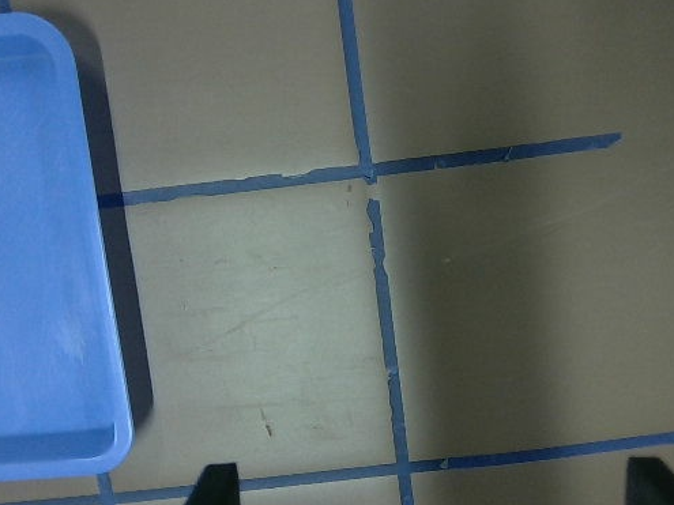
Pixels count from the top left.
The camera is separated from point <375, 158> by 460 mm.
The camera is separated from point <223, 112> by 461 mm.
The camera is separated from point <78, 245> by 487 mm.
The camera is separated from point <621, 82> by 437 mm.
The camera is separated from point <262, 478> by 516 mm.
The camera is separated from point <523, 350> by 480 mm.
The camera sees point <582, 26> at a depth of 432 mm.
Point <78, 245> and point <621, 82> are 415 mm apart.
